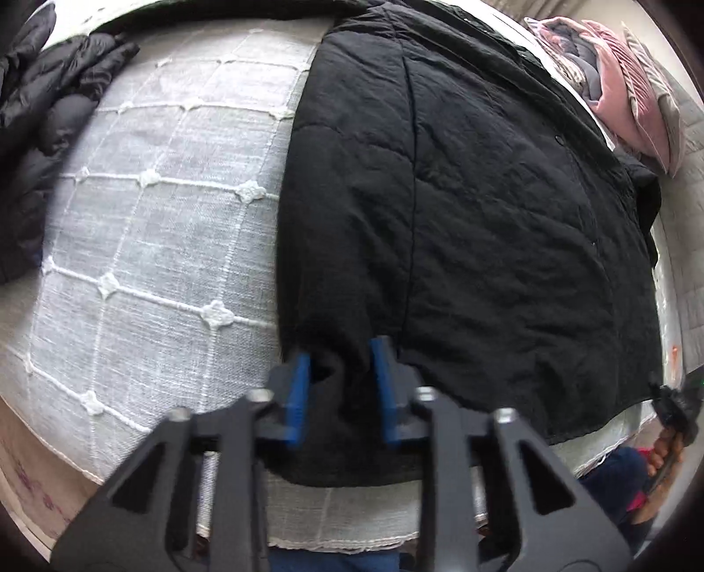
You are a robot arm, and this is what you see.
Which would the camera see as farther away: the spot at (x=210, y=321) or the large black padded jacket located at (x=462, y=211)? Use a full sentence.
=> When the spot at (x=210, y=321) and the large black padded jacket located at (x=462, y=211) are compared by camera distance, the farther is the large black padded jacket located at (x=462, y=211).
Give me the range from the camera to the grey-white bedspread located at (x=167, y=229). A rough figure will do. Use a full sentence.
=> From the look of it, the grey-white bedspread located at (x=167, y=229) is 14 cm from the camera.
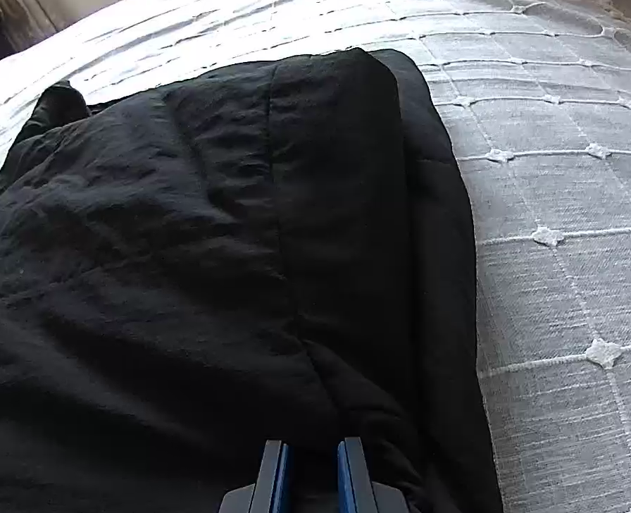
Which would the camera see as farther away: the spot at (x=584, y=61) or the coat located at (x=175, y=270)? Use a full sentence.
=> When the spot at (x=584, y=61) and the coat located at (x=175, y=270) are compared by camera distance, the farther is the spot at (x=584, y=61).
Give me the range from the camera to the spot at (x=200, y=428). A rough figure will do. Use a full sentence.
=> From the look of it, the spot at (x=200, y=428) is 12 cm from the camera.
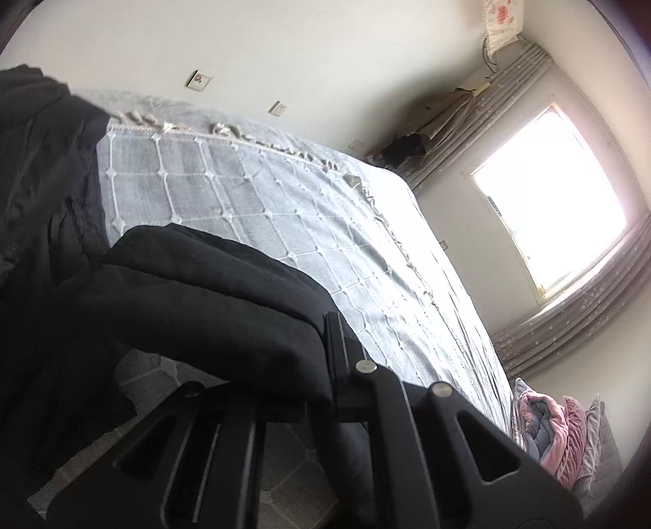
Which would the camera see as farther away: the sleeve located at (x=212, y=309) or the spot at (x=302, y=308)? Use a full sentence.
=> When the sleeve located at (x=212, y=309) and the spot at (x=302, y=308) are compared by camera distance, the farther is the spot at (x=302, y=308).
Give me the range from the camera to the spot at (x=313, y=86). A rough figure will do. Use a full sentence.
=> From the look of it, the spot at (x=313, y=86) is 114 cm from the camera.
